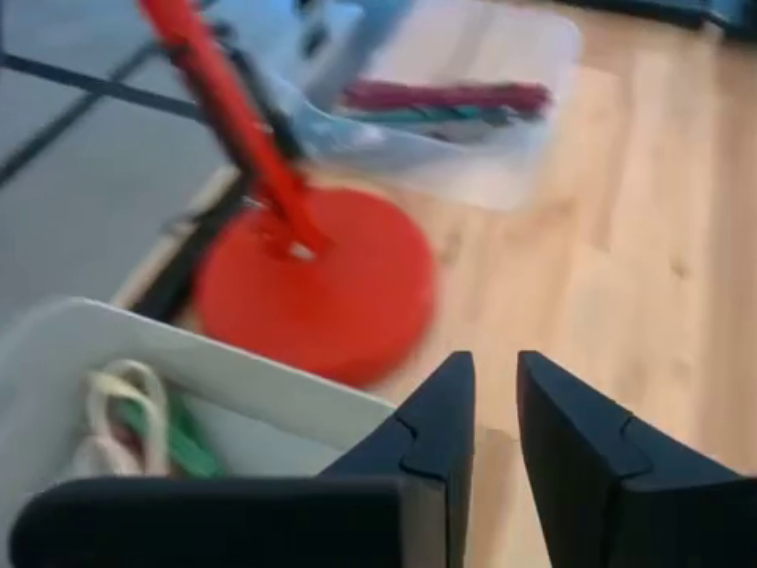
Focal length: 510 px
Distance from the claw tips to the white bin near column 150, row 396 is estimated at 9 inches.
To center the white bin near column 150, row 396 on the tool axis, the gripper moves 7 inches to the left and 4 inches down.
